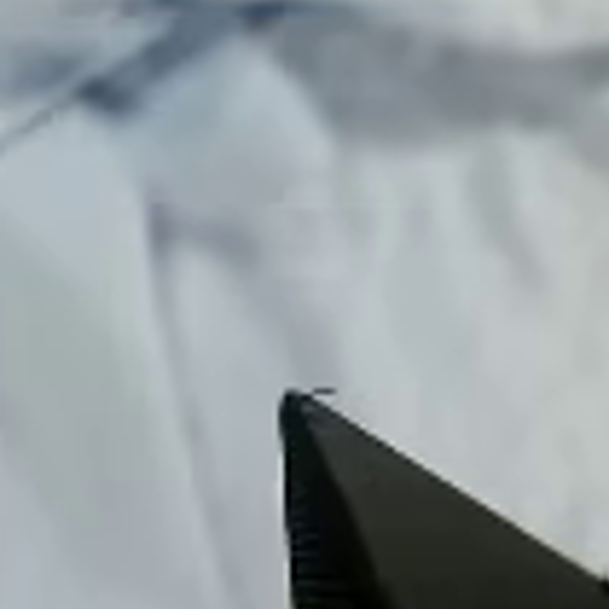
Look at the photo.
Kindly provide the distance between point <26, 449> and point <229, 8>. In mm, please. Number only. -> 139
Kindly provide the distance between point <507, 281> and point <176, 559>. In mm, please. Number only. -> 151
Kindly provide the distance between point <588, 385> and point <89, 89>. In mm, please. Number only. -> 232
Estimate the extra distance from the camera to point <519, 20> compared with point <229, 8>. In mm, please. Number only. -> 70
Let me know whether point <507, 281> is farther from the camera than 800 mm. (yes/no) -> no
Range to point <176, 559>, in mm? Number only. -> 423
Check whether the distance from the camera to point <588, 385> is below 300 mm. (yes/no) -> no
